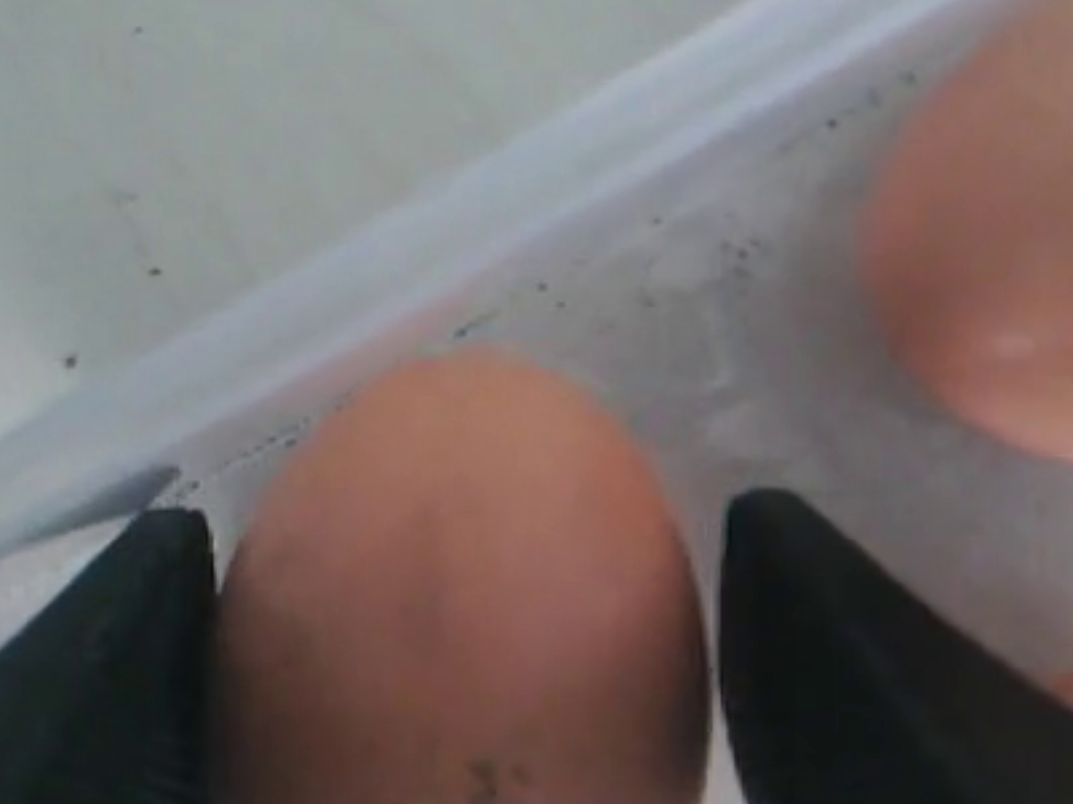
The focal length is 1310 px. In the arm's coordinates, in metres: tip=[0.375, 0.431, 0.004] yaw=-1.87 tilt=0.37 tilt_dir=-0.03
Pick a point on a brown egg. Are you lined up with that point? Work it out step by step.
Brown egg: at (463, 698)
Spot straight below the gripper: (466, 601)
Error right in the image ≈ 0.002 m
Error up in the image ≈ 0.001 m
Image right, in the arm's axes = (cos(yaw), sin(yaw)) = (cos(-1.87), sin(-1.87)) = (-0.295, -0.956)
Image up, in the arm's axes = (-sin(yaw), cos(yaw)) = (0.956, -0.295)
Move = error right × image right + error up × image up = 0.002 × (-0.295, -0.956) + 0.001 × (0.956, -0.295) = (0.000, -0.002) m
New position = tip + move = (0.375, 0.431) + (0.000, -0.002) = (0.375, 0.429) m
Distance to move = √(0.000² + (-0.002)²) = 0.002 m
Lined up (within 0.02 m)? 0.002 < 0.02, so yes
